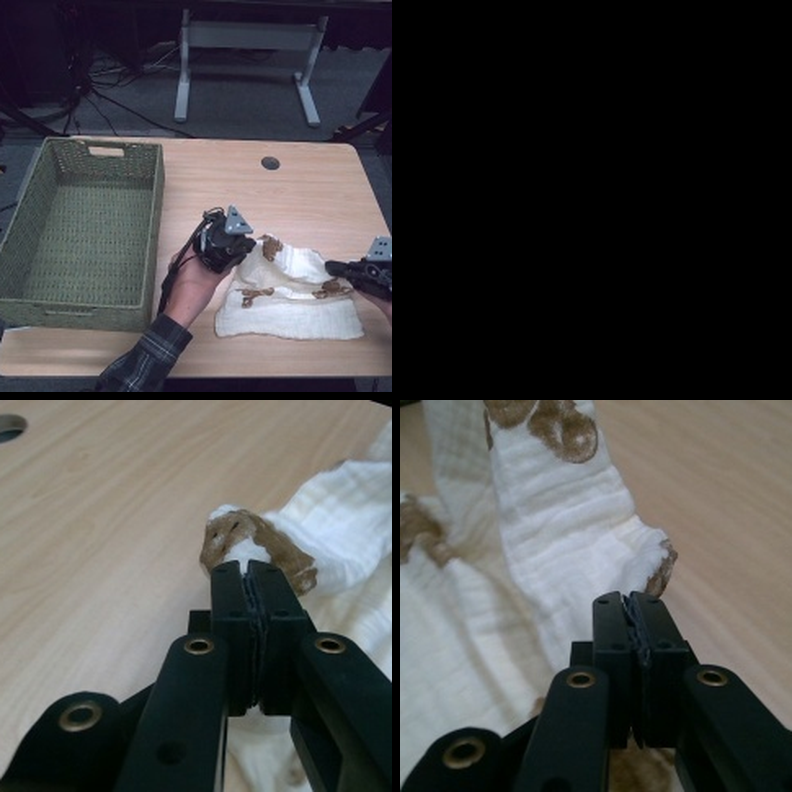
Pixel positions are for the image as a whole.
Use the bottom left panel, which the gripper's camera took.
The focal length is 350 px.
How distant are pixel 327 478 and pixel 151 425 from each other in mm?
224

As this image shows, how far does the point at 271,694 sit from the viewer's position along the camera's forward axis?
3.31 inches

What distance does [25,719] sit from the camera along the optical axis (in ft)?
0.657

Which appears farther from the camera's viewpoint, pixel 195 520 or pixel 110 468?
pixel 110 468

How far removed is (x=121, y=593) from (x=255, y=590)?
16.1 centimetres

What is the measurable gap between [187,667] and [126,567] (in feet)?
0.637

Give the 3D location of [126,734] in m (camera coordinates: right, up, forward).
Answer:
(-0.012, -0.025, 0.064)

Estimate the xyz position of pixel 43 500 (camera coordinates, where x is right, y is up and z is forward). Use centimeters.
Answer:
(-12.4, 7.8, 29.4)

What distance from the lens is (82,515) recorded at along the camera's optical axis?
284mm

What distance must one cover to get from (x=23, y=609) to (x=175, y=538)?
0.115 meters

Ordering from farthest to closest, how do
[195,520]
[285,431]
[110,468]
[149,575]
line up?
1. [285,431]
2. [110,468]
3. [195,520]
4. [149,575]

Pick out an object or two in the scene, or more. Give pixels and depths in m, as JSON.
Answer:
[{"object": "cloth", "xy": [363, 505], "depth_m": 0.193}]

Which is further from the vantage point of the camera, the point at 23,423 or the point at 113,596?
the point at 23,423

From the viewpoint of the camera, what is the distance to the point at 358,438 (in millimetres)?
336

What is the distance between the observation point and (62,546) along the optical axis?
0.267m

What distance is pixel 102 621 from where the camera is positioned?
9.12 inches

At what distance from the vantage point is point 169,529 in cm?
27.3

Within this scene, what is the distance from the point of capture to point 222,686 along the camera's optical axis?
0.065m
